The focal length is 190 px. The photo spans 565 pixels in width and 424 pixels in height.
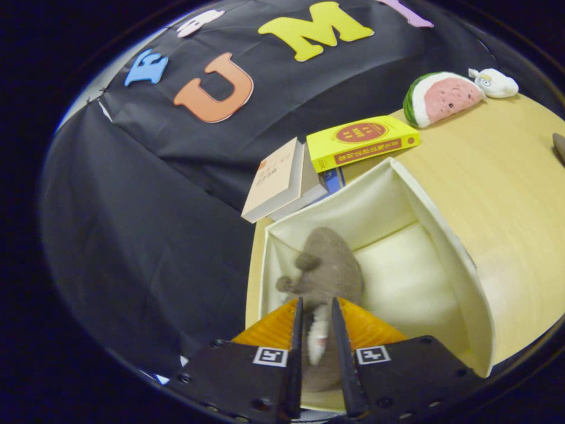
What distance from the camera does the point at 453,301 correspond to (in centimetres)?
14.1

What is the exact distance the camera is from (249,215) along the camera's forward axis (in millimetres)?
500

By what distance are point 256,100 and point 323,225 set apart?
660 millimetres

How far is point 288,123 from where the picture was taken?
0.682 meters

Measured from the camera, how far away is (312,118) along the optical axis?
65.3 centimetres

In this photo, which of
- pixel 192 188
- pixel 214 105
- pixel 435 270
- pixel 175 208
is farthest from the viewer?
pixel 192 188

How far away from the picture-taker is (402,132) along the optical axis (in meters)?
0.346

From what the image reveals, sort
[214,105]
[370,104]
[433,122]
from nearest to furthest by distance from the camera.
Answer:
[433,122], [370,104], [214,105]

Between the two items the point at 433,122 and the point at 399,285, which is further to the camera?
the point at 433,122

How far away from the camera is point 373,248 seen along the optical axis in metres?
0.289

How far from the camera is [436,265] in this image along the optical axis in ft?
0.632

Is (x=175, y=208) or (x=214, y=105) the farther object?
(x=175, y=208)

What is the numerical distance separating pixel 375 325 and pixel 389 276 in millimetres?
194

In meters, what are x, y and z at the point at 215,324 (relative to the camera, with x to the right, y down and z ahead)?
(-0.350, 0.584, 0.694)

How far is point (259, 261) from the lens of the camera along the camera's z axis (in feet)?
1.643

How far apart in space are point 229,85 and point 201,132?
26.6 centimetres

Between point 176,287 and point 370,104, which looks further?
point 176,287

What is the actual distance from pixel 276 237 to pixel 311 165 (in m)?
0.284

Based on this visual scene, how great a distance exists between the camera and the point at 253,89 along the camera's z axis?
22.78 inches

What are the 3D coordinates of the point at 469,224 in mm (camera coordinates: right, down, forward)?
(280, 21, 181)

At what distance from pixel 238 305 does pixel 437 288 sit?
87.4 centimetres

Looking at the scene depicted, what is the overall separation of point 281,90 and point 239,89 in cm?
16.9

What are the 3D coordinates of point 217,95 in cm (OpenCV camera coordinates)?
(-30.2, -53.8, 59.6)
